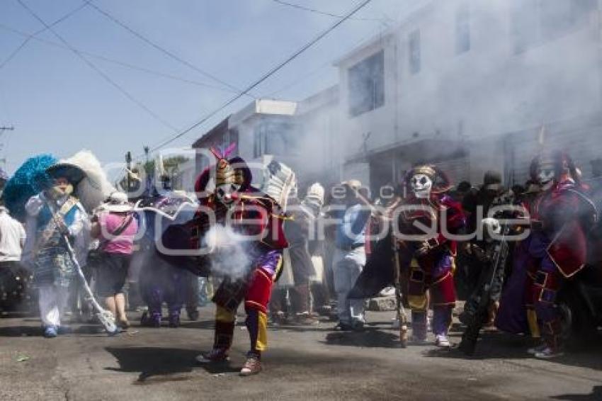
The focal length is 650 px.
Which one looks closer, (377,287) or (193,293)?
(377,287)

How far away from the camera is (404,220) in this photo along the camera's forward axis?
20.5 ft

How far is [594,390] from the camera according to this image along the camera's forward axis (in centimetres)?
409

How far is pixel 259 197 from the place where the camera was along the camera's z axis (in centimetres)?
502

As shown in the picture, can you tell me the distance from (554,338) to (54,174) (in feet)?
17.1

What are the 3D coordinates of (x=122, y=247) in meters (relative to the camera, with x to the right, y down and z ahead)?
(-2.00, 0.53, 7.24)

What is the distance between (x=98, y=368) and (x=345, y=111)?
15.7m

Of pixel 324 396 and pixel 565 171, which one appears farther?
pixel 565 171

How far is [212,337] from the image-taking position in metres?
6.48

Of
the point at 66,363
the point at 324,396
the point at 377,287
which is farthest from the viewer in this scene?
the point at 377,287

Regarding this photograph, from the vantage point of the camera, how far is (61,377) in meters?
4.45

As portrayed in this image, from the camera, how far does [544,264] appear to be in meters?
5.38

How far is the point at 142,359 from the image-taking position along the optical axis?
16.9 feet

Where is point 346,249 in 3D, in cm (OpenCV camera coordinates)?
(50, 54, 711)

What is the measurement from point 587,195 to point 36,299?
24.1 ft

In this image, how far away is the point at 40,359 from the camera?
5.20 m

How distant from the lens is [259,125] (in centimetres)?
2639

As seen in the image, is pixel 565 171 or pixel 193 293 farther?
pixel 193 293

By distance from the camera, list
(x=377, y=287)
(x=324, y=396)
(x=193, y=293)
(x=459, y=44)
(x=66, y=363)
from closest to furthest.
(x=324, y=396), (x=66, y=363), (x=377, y=287), (x=193, y=293), (x=459, y=44)

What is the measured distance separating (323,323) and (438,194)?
99.3 inches

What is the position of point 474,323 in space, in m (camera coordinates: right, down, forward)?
(1.45, 1.03, 5.42)

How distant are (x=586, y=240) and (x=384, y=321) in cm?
305

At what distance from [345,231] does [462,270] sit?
7.22 feet
